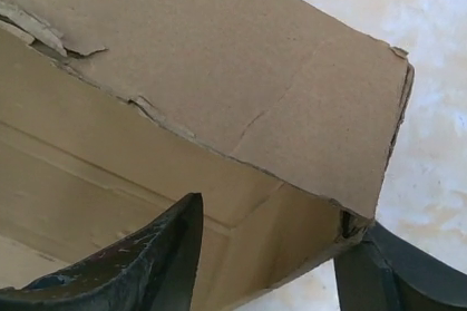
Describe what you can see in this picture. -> A worn brown cardboard box with torn edges sits on a pale, mottled surface, with two dark gripper fingers at the bottom of the view, one reaching inside the box.
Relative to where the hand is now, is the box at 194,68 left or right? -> left
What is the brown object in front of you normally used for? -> It is normally used for packing, storing or carrying things.
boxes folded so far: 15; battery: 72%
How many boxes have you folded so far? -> 15 boxes
